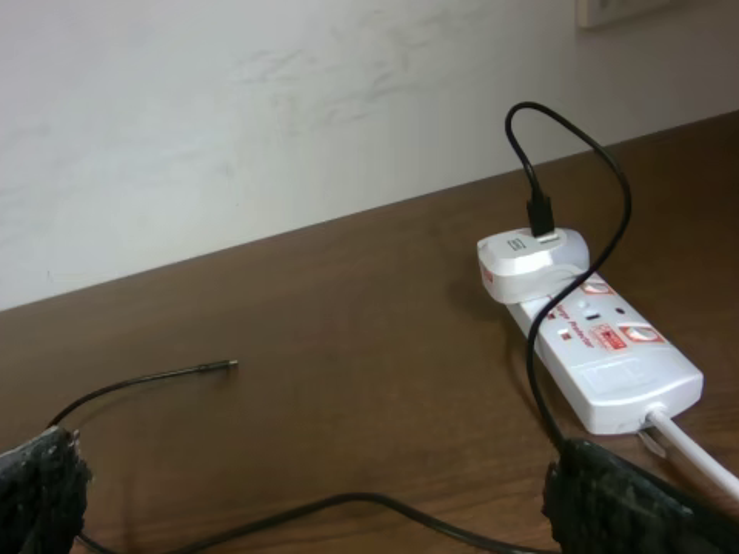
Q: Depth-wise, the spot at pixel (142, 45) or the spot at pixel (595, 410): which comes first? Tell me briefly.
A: Pretty sure it's the spot at pixel (595, 410).
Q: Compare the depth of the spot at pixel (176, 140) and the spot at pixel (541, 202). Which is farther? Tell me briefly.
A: Farther: the spot at pixel (176, 140)
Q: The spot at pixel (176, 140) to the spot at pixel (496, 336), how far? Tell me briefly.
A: Around 40.8 cm, point to point.
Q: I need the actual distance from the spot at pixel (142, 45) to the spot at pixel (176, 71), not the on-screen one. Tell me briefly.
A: About 4.1 cm apart.
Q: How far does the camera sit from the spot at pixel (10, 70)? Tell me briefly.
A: I'd estimate 48.8 cm.
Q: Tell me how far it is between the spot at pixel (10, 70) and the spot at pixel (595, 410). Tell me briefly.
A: Around 61.5 cm.
